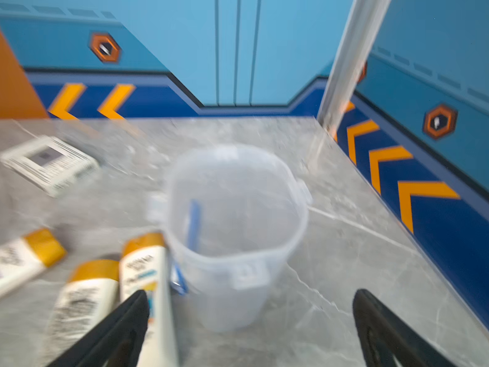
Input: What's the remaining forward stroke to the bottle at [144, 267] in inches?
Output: Roughly 3.2in ahead of the tips.
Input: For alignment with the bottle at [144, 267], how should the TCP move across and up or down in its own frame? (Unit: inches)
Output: Move 4.0in to the left and 2.7in down.
